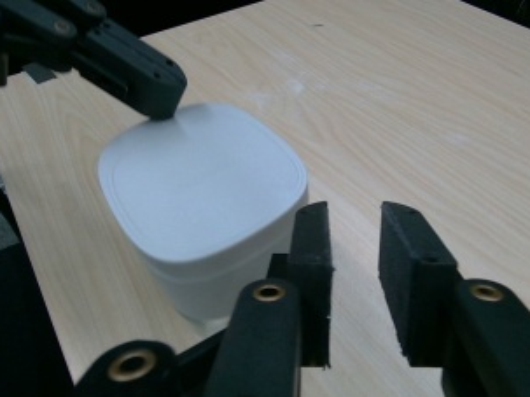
(1) Can you estimate how wide the lid actually is? Report lengths in centimetres. No need to be exact.
Solution: 7 cm
(2) i need the depth for the lid
Report lengths in centimetres. No need to be exact.
Solution: 15 cm
